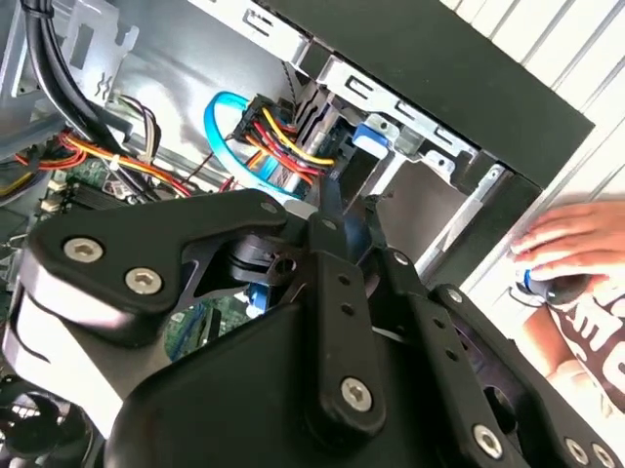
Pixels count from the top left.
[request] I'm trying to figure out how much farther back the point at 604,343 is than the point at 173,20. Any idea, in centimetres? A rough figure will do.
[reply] 25 centimetres
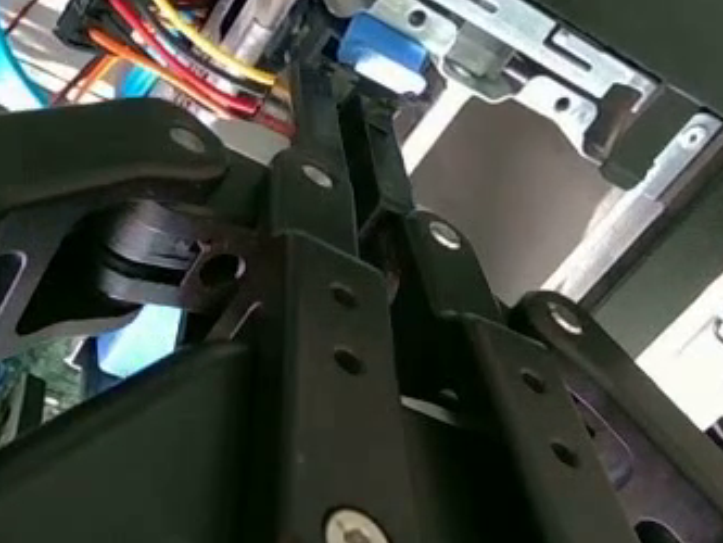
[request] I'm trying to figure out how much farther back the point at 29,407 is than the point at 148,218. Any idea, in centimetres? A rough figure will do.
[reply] 23 centimetres
